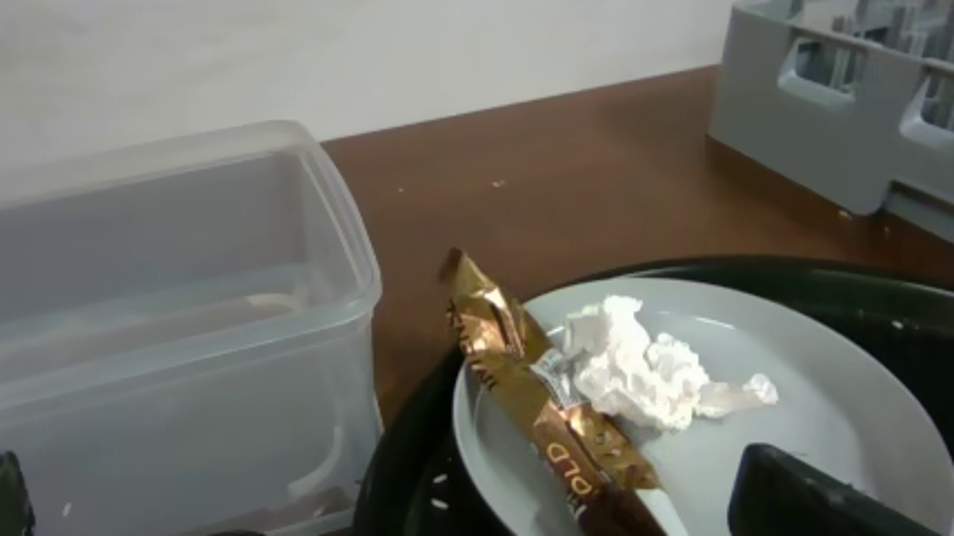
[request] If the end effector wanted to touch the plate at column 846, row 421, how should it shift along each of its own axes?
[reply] 20.0 cm to the right, 13.7 cm down, 17.2 cm forward
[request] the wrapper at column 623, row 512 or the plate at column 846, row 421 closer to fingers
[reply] The wrapper
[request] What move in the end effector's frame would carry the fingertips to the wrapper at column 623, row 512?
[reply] 8.5 cm to the right, 13.0 cm down, 11.6 cm forward
